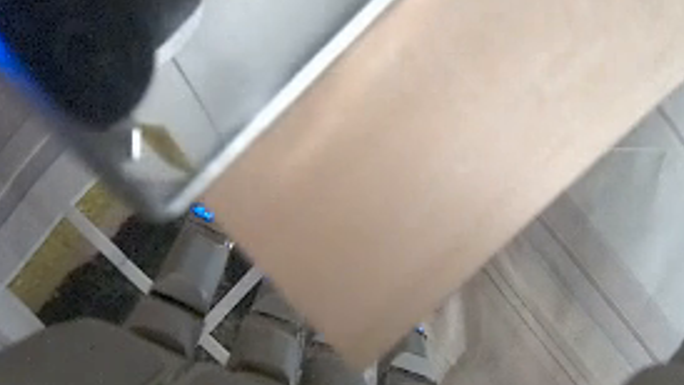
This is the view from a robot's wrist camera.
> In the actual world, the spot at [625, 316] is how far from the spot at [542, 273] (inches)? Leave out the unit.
2.5
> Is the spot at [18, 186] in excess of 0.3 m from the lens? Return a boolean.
true
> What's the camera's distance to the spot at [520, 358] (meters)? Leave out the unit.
0.393
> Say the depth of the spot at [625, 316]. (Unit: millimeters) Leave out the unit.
377
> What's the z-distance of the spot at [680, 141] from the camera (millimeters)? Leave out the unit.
371
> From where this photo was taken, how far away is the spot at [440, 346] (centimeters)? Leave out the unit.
41.4
